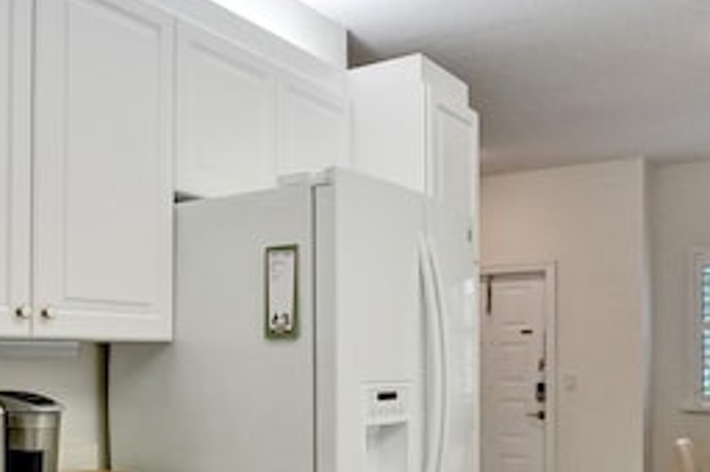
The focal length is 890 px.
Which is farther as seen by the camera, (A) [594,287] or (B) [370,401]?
(A) [594,287]

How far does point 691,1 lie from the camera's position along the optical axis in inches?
155

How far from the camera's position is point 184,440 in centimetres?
237

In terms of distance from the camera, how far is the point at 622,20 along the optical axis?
410 cm

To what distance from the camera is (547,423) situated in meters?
6.76

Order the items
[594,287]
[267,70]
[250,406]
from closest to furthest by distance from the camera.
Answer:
[250,406]
[267,70]
[594,287]

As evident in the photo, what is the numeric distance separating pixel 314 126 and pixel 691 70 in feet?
7.74

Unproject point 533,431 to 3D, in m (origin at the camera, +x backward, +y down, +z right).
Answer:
(-6.82, 1.49, 1.31)

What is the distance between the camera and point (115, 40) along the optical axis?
2340mm

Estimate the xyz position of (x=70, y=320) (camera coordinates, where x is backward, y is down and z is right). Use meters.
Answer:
(-2.11, 0.21, -0.70)

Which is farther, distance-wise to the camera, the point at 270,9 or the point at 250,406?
the point at 270,9

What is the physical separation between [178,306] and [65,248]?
42 cm

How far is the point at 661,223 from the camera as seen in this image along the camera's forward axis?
23.1 feet

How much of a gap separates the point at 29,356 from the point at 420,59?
1.96 meters

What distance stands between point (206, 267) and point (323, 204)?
393 mm

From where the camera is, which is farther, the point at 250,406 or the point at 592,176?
the point at 592,176

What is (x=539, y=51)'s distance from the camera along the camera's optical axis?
14.5 feet

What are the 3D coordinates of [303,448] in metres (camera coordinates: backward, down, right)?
(-2.19, 0.53, -0.13)

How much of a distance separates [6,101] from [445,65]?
286 centimetres

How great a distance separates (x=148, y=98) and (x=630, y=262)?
191 inches

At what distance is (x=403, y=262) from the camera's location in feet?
8.11

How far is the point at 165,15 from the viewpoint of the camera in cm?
254

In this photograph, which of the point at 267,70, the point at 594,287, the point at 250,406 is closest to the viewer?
the point at 250,406
